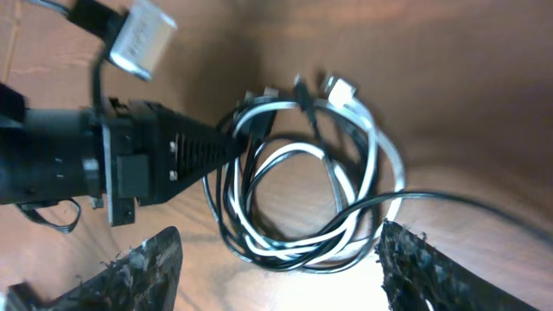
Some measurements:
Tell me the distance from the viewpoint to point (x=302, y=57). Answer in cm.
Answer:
22.9
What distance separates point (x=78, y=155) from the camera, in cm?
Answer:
16.2
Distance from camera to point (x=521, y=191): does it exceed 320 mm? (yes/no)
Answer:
No.
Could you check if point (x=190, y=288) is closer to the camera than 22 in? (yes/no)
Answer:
Yes.
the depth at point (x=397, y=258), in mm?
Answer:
89
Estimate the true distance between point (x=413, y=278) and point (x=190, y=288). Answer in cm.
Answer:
24.1
